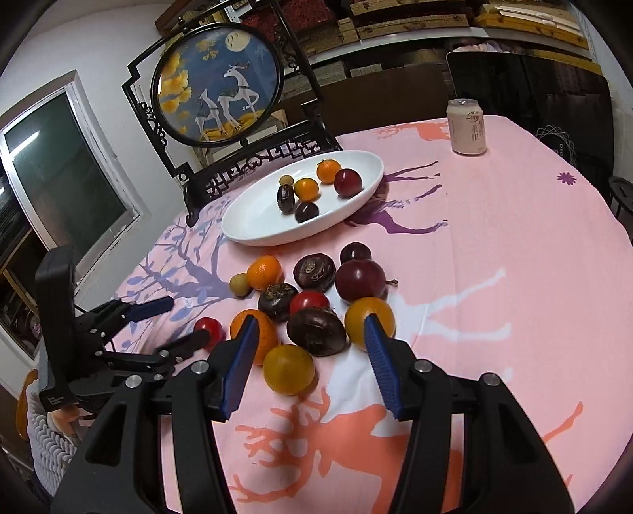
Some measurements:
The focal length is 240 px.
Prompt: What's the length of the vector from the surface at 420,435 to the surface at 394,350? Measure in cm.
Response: 4.4 cm

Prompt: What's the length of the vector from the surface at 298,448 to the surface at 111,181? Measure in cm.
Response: 156.8 cm

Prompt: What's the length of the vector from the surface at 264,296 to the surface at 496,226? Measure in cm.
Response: 24.0 cm

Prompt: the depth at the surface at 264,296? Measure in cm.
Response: 21.8 cm

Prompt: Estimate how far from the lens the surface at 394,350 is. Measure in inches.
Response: 3.5 in

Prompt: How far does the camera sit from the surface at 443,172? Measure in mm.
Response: 297 mm

